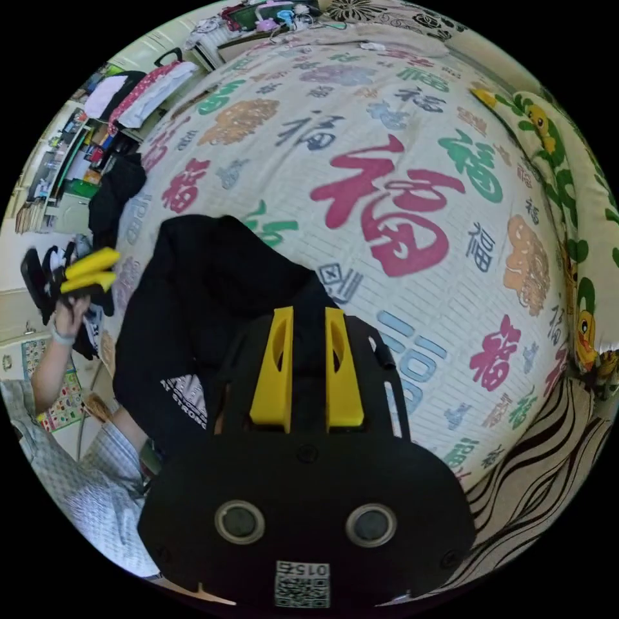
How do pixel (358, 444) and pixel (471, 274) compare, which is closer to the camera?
Pixel (358, 444) is closer.
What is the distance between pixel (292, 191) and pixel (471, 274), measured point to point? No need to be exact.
Just about 29cm.
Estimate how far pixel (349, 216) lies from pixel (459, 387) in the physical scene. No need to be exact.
Around 31cm.
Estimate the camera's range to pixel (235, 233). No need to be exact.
I'd say 24cm.
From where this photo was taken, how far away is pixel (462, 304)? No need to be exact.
21cm from the camera.
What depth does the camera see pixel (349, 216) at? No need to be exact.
I'd estimate 22cm.
